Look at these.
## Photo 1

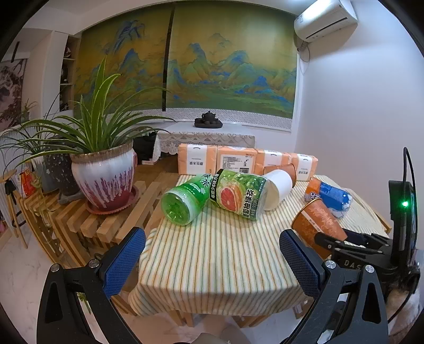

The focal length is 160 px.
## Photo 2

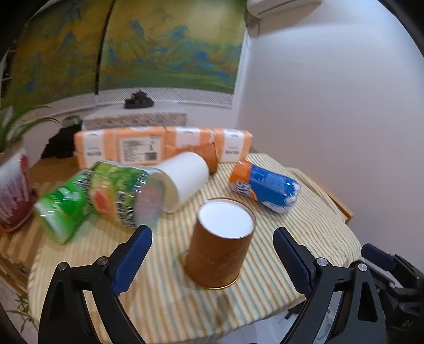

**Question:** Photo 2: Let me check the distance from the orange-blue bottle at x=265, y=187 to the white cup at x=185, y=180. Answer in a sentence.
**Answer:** The straight-line distance between the orange-blue bottle at x=265, y=187 and the white cup at x=185, y=180 is 13.3 centimeters.

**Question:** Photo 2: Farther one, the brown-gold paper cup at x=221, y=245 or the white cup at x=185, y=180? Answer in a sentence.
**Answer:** Of the brown-gold paper cup at x=221, y=245 and the white cup at x=185, y=180, the one with the larger depth is the white cup.

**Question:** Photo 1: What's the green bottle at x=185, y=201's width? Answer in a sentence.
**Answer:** The real-world width of the green bottle at x=185, y=201 is close to 6.1 centimeters.

